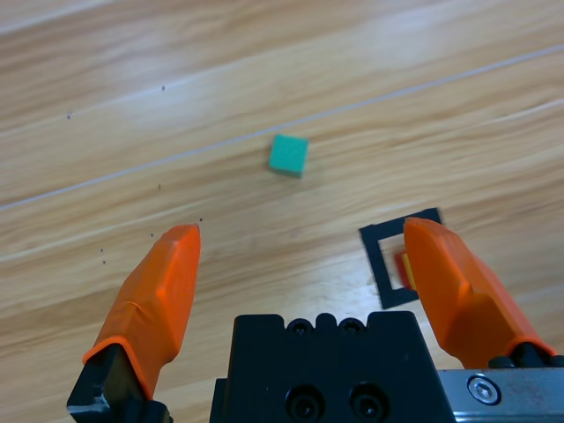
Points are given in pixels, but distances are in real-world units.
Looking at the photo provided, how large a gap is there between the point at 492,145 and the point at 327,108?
0.696 ft

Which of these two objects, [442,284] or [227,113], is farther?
[227,113]

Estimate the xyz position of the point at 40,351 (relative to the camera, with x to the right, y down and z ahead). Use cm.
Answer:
(-30.9, 17.6, 43.9)

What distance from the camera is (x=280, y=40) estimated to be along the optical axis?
46.2 cm

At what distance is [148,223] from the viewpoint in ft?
1.469

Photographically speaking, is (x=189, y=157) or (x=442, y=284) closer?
(x=442, y=284)

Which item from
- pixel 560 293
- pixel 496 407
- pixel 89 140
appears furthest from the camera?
pixel 89 140

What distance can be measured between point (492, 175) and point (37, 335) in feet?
2.008

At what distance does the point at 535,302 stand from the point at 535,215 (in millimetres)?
106

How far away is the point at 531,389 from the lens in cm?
6.8

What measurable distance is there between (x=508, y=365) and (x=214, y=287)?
38.6 cm

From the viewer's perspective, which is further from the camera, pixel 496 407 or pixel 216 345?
pixel 216 345

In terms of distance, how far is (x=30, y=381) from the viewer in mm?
436

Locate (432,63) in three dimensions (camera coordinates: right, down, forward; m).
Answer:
(0.196, -0.196, 0.447)

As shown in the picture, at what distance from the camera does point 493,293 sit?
91 millimetres

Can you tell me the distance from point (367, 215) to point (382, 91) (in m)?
0.163

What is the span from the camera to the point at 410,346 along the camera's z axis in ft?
0.243

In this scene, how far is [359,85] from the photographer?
0.450 metres

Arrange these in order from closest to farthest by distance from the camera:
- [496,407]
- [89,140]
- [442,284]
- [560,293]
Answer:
[496,407], [442,284], [560,293], [89,140]

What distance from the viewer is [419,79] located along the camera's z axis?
44.6 centimetres

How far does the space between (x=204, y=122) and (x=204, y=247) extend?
0.163m

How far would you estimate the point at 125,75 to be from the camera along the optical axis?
1.540 ft

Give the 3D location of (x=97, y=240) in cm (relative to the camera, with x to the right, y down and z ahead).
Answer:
(-24.0, 3.4, 45.0)
